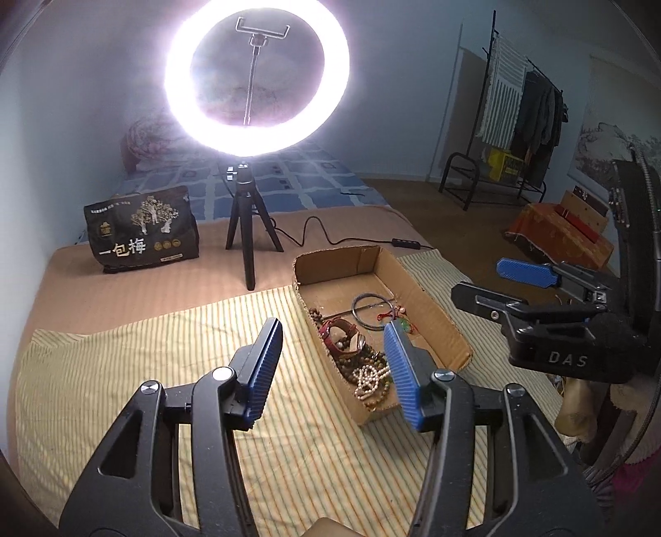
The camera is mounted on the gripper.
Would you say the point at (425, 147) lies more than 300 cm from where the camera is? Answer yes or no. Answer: No
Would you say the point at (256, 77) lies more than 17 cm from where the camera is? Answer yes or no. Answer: Yes
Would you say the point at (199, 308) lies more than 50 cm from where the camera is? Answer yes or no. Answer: No
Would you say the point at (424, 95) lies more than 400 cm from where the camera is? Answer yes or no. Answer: No
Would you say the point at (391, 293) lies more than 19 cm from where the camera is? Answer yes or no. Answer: Yes
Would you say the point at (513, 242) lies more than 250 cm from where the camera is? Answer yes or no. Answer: No
